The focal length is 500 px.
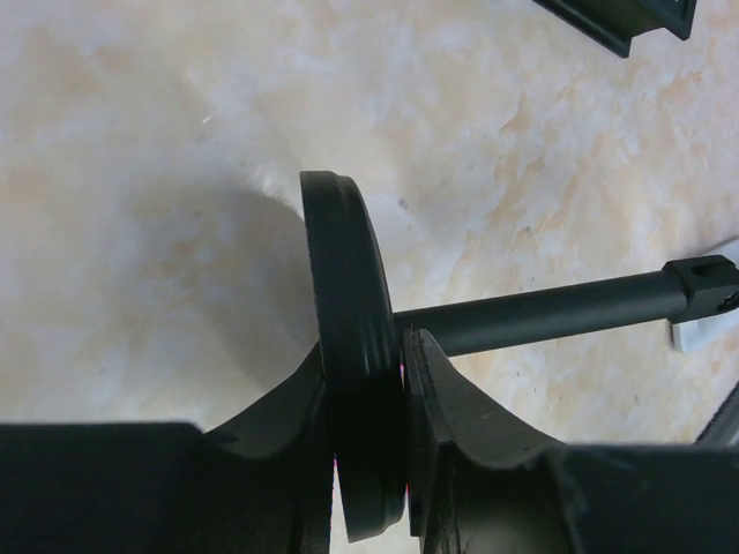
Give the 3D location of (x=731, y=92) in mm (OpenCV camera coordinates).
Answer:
(270, -137, 364)

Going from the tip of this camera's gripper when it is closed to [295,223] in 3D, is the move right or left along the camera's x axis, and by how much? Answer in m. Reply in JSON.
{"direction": "left", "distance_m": 0.034}

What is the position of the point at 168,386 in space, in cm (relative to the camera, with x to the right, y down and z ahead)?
(-7.7, 4.2, 19.2)

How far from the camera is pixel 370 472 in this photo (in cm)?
10.9

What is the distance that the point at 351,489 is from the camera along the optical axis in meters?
0.11

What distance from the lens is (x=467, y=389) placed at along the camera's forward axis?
0.10 meters

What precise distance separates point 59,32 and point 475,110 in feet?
0.58

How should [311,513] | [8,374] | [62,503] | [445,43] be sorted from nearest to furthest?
[62,503]
[311,513]
[8,374]
[445,43]

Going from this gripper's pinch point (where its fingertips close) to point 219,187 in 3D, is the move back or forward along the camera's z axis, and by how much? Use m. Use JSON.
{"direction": "forward", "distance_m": 0.045}

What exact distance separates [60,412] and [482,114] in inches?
8.82

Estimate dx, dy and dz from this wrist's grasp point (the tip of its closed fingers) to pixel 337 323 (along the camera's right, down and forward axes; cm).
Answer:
(-0.9, -0.9, -4.0)

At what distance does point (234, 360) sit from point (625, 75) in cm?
28.3

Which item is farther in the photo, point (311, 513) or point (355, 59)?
point (355, 59)

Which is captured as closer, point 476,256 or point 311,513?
point 311,513

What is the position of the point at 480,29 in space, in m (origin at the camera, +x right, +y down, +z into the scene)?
(0.056, -0.123, 0.246)

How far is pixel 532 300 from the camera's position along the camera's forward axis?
0.18m

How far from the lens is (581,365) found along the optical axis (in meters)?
0.31

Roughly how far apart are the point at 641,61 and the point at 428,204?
0.615 ft

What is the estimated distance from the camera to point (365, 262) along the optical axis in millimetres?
118

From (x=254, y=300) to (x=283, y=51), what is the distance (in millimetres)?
101

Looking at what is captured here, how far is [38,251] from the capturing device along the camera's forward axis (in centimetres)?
16.7

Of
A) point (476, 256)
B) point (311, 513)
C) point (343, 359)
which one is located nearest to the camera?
point (311, 513)

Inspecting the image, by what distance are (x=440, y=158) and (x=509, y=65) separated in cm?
6.7

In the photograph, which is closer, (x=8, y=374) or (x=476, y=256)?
(x=8, y=374)

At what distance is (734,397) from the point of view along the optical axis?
415 millimetres

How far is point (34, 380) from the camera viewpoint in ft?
0.56

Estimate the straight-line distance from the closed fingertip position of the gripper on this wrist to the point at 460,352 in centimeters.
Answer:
3.6
